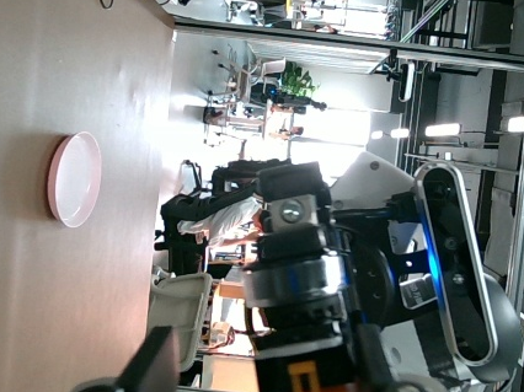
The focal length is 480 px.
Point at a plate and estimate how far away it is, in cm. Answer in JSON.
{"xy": [74, 176], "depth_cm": 89.2}
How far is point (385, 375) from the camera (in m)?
0.12
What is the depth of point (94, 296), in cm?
109.1
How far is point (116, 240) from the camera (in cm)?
119.4
